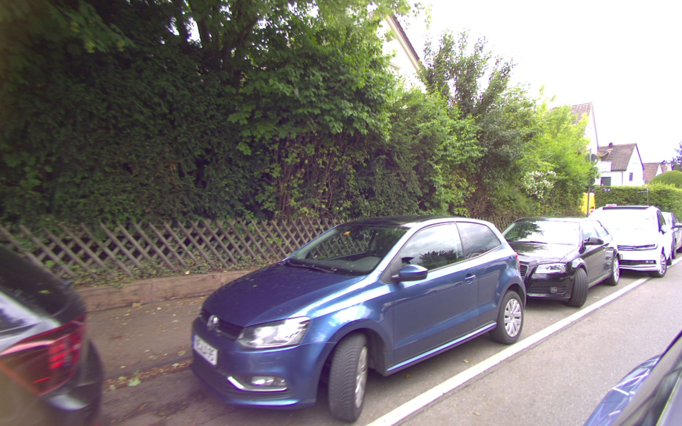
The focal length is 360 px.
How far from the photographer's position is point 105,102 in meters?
4.42

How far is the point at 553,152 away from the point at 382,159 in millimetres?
9864

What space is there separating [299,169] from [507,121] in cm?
785

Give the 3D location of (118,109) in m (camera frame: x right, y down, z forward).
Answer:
(-2.82, -1.27, 4.52)

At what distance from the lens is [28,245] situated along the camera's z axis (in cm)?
422

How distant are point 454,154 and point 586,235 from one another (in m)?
3.84

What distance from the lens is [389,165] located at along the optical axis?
8479mm

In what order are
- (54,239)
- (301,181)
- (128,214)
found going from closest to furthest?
(54,239) → (128,214) → (301,181)

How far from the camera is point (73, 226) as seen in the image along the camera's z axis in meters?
4.48

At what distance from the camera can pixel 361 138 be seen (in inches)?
293

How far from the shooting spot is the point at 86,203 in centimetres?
458

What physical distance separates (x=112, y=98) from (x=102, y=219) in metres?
1.51

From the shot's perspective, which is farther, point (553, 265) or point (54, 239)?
point (553, 265)

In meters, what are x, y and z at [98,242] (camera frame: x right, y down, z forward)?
(-3.42, 0.41, 5.05)

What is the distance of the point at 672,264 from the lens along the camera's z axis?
10.3 m

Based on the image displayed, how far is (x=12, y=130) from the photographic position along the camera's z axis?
4145mm

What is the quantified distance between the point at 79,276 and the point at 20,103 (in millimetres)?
2087

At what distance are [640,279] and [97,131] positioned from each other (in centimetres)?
1033

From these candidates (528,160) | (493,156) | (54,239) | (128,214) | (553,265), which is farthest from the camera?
(528,160)

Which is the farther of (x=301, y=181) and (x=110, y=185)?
(x=301, y=181)

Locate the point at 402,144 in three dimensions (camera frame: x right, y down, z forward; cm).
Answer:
(143, -155, 849)

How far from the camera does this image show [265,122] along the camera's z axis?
5928mm

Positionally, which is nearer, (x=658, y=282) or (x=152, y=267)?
(x=152, y=267)
